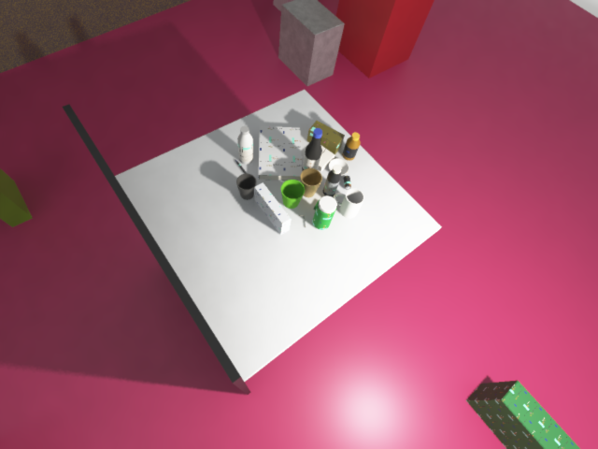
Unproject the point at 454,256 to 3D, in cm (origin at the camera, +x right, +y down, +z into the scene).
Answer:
(99.9, 20.7, 219.1)

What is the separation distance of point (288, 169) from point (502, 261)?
1.698 metres

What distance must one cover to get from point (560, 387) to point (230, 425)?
178.8 centimetres

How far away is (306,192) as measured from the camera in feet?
4.095

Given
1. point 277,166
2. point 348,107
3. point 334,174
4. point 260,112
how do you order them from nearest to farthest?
point 334,174, point 277,166, point 260,112, point 348,107

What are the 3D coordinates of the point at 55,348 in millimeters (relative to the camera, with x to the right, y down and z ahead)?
(-1217, 619, 1707)

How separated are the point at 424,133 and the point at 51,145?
8.705 feet

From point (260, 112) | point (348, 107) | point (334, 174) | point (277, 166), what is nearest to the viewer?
point (334, 174)

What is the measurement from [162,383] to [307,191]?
1.233 meters

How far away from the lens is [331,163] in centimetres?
135.2

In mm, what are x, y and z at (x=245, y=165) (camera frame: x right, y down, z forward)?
(-208, -230, 1323)

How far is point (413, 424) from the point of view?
5.651 feet

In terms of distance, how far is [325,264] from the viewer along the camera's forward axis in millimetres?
1168

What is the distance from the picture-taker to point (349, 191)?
3.970 ft

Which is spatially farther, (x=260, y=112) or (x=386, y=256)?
(x=260, y=112)

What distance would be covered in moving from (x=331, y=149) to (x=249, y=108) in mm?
1442

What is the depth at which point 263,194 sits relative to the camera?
1.172m

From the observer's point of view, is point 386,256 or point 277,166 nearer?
point 386,256

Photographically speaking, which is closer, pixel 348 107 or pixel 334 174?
pixel 334 174

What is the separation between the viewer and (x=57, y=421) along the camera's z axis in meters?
1.571

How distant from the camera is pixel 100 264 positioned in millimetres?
1925

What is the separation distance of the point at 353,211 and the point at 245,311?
50.5cm

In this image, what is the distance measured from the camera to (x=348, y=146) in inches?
52.04
